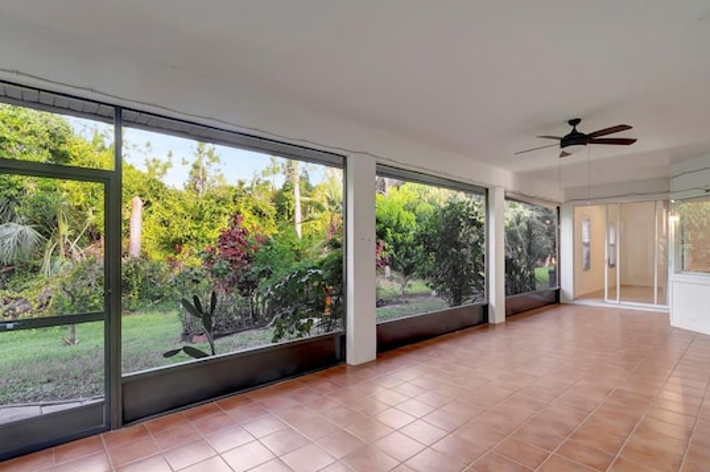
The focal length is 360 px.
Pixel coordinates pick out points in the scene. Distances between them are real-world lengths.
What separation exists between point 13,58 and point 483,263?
6378 millimetres

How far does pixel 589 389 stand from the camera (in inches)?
137

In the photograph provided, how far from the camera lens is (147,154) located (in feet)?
9.41

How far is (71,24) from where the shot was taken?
2304 mm

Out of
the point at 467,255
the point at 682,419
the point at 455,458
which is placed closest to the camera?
the point at 455,458

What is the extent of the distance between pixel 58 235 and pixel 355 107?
2.82 m

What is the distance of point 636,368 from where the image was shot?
4.11m

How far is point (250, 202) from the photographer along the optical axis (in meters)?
3.46

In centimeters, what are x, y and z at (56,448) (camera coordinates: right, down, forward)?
(-205, 146, 230)

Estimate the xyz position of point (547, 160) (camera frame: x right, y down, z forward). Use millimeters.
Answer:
(3102, -1227, 6152)

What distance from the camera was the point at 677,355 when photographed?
15.2 feet

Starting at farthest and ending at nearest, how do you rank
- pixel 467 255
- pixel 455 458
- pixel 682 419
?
pixel 467 255
pixel 682 419
pixel 455 458

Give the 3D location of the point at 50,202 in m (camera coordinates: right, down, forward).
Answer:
(-2.14, -0.24, 2.42)

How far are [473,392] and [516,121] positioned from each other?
300 cm

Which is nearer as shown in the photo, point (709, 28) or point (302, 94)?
point (709, 28)

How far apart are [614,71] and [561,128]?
146cm

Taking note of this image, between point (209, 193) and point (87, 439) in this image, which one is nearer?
point (87, 439)

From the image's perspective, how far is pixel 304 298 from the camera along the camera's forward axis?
3926 millimetres

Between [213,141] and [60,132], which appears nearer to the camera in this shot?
[60,132]

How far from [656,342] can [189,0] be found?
6670 mm

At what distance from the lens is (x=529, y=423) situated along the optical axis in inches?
110

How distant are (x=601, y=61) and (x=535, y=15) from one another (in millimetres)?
989

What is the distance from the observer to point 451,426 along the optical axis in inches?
108
